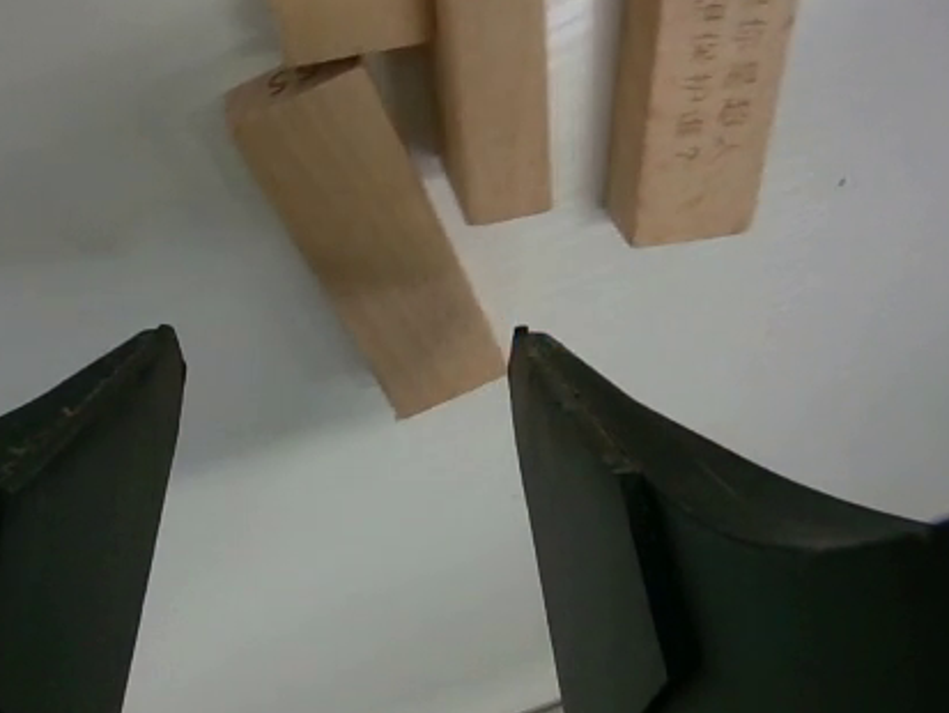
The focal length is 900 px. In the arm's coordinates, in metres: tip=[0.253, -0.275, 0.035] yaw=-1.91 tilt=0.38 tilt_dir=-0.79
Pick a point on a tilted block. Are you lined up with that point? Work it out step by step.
Tilted block: at (359, 238)
Spot straight below the gripper: (327, 294)
Error right in the picture: about 0.006 m
Error up in the picture: about 0.012 m
Picture right, in the arm's axes = (cos(yaw), sin(yaw)) = (cos(-1.91), sin(-1.91)) = (-0.333, -0.943)
Picture up, in the arm's axes = (-sin(yaw), cos(yaw)) = (0.943, -0.333)
Move = error right * picture right + error up * picture up = 0.006 * (-0.333, -0.943) + 0.012 * (0.943, -0.333) = (0.009, -0.010) m
Goal = tip + move = (0.253, -0.275) + (0.009, -0.010) = (0.262, -0.285) m
Length of the move = sqrt(0.009^2 + (-0.010)^2) = 0.013 m
Lined up (within 0.02 m)? 0.013 < 0.02, so yes
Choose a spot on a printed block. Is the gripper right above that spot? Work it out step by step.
Printed block: at (720, 19)
Spot straight below the gripper: (327, 294)
Error right in the picture: about 0.066 m
Error up in the picture: about 0.048 m
Picture right, in the arm's axes = (cos(yaw), sin(yaw)) = (cos(-1.91), sin(-1.91)) = (-0.333, -0.943)
Picture up, in the arm's axes = (-sin(yaw), cos(yaw)) = (0.943, -0.333)
Move = error right * picture right + error up * picture up = 0.066 * (-0.333, -0.943) + 0.048 * (0.943, -0.333) = (0.023, -0.078) m
Goal = tip + move = (0.253, -0.275) + (0.023, -0.078) = (0.276, -0.353) m
Length of the move = sqrt(0.023^2 + (-0.078)^2) = 0.081 m
Lined up (within 0.02 m)? 0.081 >= 0.02, so no
